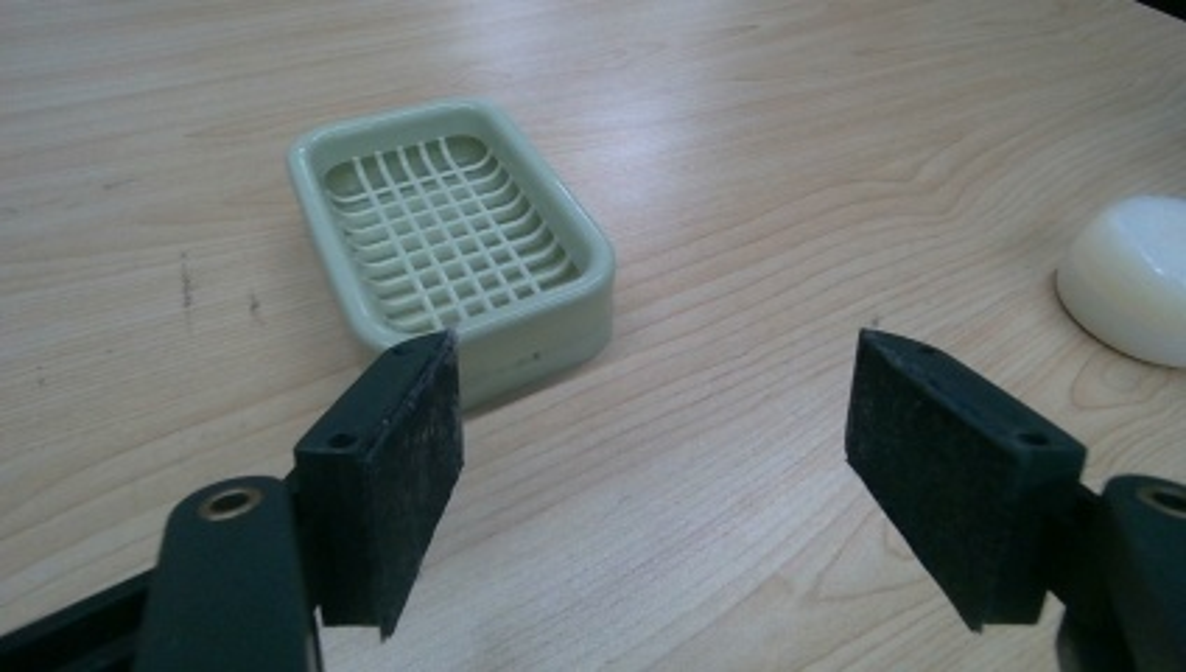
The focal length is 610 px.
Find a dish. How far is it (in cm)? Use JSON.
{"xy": [454, 233], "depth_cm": 22.4}
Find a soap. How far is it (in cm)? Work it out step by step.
Pixel: (1128, 281)
Endpoints: (1120, 203), (1120, 351)
Apparent size = 351 - 203 = 148 px
Physical size ~ 5.6 cm
Distance = focal length * physical size / apparent size = 610 * 5.6 / 148 = 23.1 cm
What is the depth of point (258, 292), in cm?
21.7
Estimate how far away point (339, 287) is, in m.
0.178
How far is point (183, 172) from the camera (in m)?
0.256
